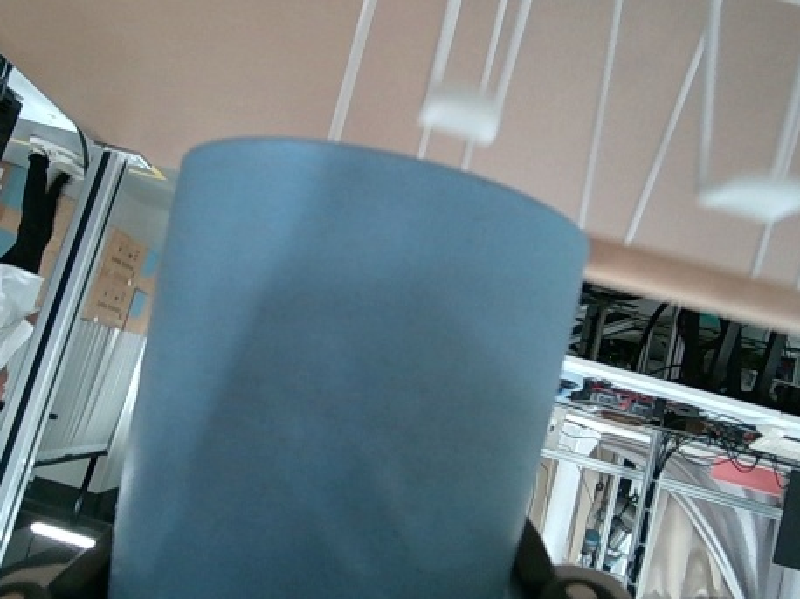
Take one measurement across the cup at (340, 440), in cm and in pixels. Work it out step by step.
True span ~ 7.3 cm
Edges: (137, 403), (535, 477)
Apparent span = sqrt((535 - 137)**2 + (477 - 403)**2) = 405 px
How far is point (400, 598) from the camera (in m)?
0.107
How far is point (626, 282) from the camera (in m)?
0.208
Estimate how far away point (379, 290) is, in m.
0.105
